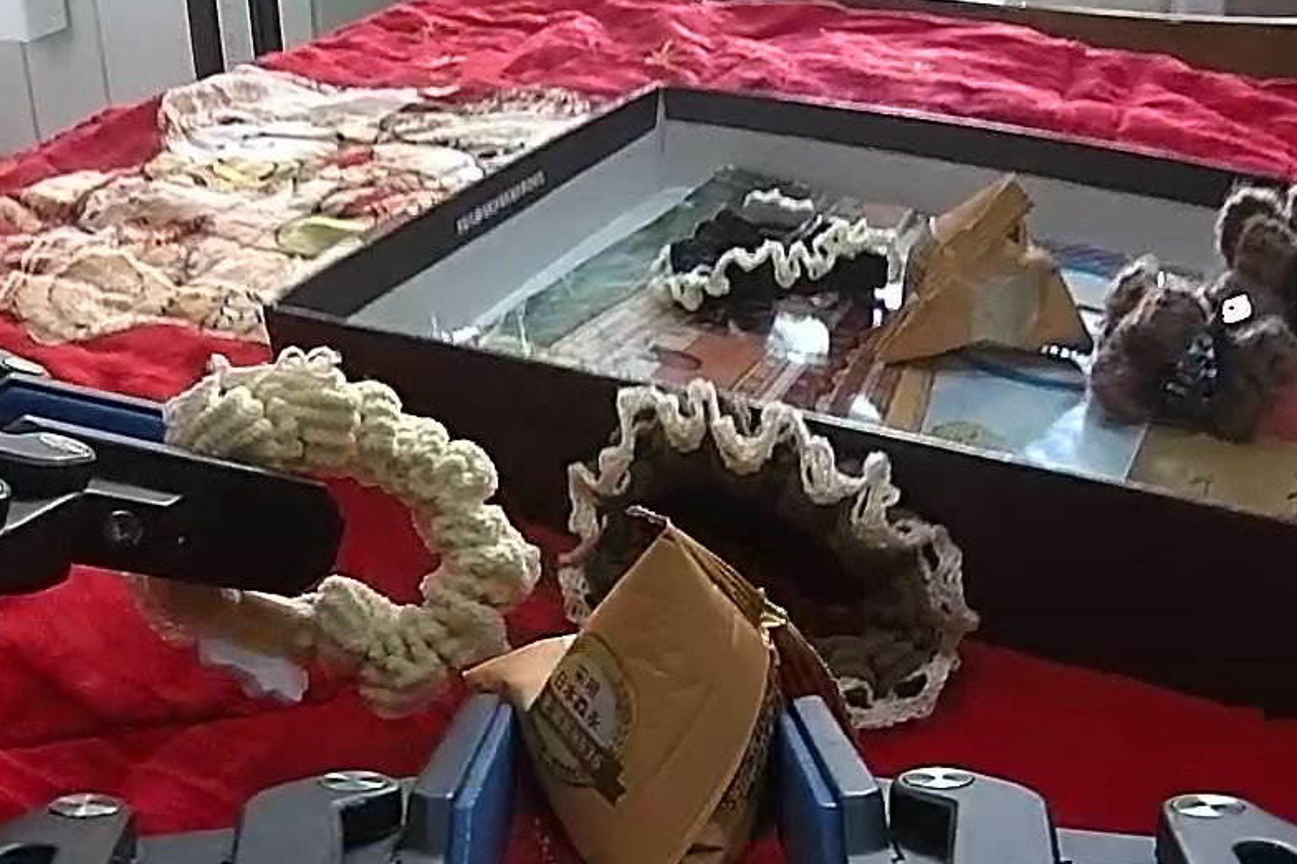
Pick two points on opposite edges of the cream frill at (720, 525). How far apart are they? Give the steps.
Physical size ≈ 8.3 cm
Opposite edges: (573, 468), (976, 626)
Size in pixels = √((976 − 573)² + (626 − 468)²) = 433 px
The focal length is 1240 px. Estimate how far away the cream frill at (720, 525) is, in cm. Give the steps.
Distance = focal length × physical size ÷ size in pixels = 1240 × 8.3 ÷ 433 = 23.8 cm
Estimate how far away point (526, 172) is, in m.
0.382
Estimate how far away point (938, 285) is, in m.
0.311
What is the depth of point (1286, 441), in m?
0.285
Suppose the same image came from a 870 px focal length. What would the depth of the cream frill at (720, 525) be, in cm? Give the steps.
Distance = focal length × physical size ÷ size in pixels = 870 × 8.3 ÷ 433 = 16.7 cm
